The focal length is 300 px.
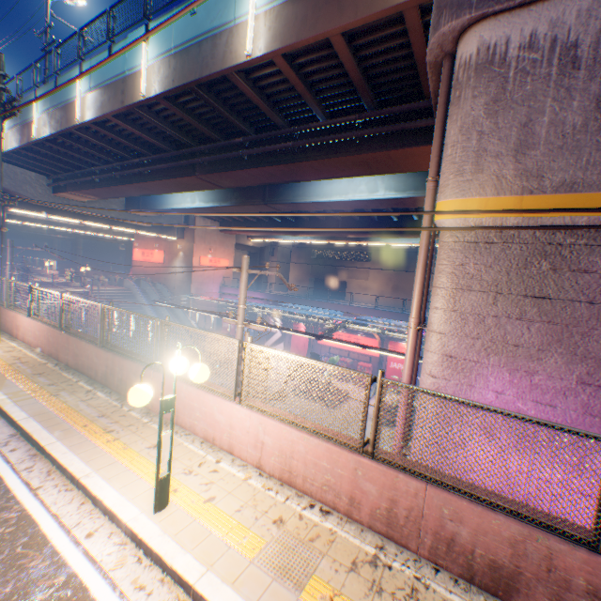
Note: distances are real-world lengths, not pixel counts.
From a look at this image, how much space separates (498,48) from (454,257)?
3293 millimetres

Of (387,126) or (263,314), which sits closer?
(387,126)

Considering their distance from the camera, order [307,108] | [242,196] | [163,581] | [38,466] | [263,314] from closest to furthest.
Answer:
[163,581] → [38,466] → [307,108] → [242,196] → [263,314]

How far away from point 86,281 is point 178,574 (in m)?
33.3

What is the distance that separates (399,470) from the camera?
163 inches

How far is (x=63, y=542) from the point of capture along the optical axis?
393 centimetres

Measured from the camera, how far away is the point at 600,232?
4.20m

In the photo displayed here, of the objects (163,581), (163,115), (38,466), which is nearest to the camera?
(163,581)

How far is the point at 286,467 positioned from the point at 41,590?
126 inches

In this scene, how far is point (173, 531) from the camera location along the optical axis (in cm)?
400

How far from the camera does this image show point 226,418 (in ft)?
19.0

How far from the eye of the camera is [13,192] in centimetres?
2161

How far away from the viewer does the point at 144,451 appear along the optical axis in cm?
563

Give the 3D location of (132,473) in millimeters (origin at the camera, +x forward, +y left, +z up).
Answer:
(5012, 2796, -2890)

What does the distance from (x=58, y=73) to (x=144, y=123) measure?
559cm

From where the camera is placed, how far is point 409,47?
25.1ft

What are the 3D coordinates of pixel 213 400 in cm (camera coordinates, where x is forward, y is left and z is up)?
(596, 172, -199)

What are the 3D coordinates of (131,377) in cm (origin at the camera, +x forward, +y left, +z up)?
(748, 420, -193)

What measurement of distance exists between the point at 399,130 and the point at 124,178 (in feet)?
53.3

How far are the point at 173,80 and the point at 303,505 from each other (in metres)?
12.6

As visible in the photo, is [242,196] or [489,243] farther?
[242,196]

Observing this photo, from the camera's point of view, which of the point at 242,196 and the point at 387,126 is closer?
the point at 387,126

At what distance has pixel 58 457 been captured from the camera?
5.22 m
